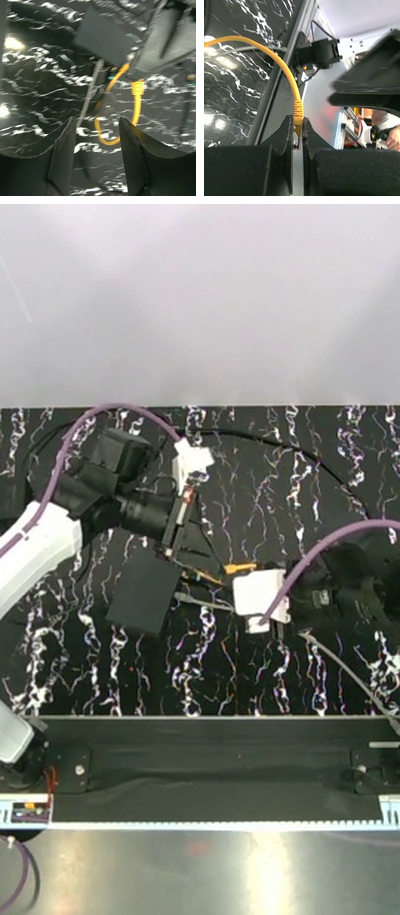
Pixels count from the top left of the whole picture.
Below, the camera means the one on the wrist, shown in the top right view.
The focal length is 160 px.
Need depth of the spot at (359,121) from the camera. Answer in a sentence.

In this image, the depth of the spot at (359,121) is roughly 41.1in.

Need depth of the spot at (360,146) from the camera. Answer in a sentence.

In this image, the depth of the spot at (360,146) is roughly 41.2in.

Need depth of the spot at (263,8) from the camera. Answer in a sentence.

In this image, the depth of the spot at (263,8) is roughly 17.2in.

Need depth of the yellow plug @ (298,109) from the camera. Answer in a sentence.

In this image, the depth of the yellow plug @ (298,109) is roughly 5.6in.

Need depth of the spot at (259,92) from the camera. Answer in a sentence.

In this image, the depth of the spot at (259,92) is roughly 16.4in.

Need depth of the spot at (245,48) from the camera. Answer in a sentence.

In this image, the depth of the spot at (245,48) is roughly 15.2in.

